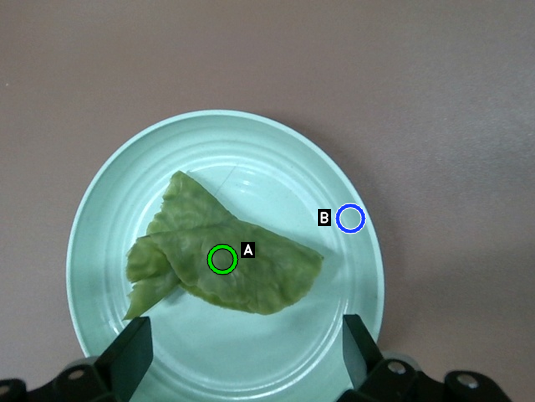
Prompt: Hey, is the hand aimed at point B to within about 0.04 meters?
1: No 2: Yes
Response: 1: No

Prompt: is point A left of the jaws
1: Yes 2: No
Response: 1: Yes

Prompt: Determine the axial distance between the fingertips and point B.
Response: 0.018 meters

